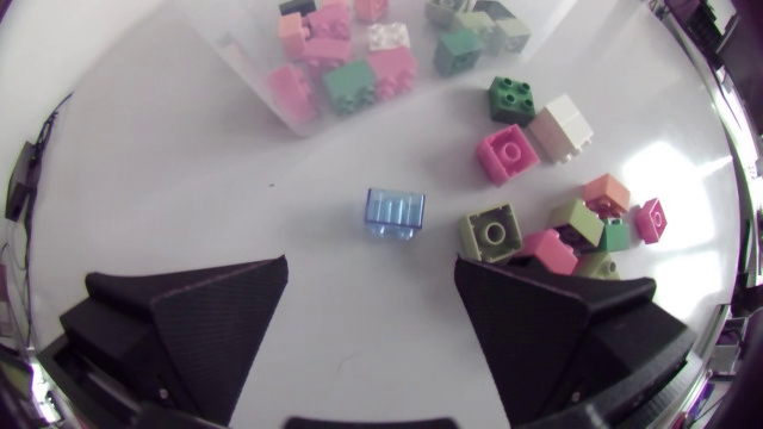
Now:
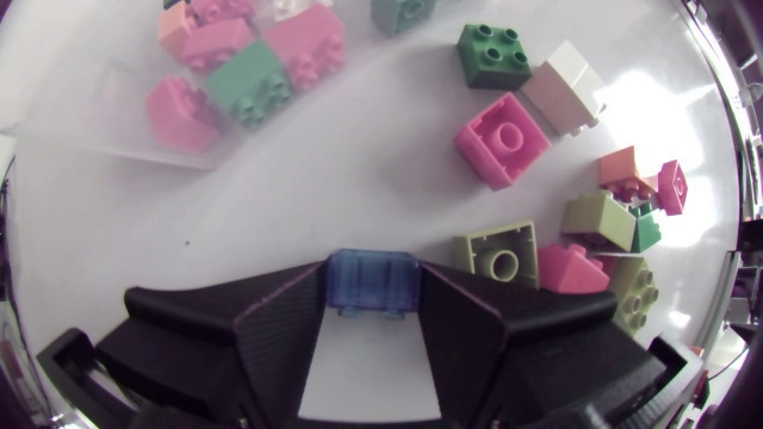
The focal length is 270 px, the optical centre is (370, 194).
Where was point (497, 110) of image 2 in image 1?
[507, 134]
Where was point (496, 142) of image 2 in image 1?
[502, 153]
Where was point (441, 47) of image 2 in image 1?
[477, 90]
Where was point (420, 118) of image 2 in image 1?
[455, 134]
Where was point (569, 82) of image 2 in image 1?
[559, 122]
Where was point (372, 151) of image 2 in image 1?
[420, 148]
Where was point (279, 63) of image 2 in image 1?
[374, 78]
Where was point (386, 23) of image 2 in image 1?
[443, 67]
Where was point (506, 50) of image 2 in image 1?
[519, 97]
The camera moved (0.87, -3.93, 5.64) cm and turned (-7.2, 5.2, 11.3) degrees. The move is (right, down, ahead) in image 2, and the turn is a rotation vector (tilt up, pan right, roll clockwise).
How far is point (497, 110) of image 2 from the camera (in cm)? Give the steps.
Match in image 1: (507, 134)
Lens distortion: too large to triangulate
Depth by eye ≈ 10.8 cm
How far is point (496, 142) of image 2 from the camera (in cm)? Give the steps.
Match in image 1: (502, 153)
Lens distortion: too large to triangulate
Depth by eye ≈ 10.4 cm
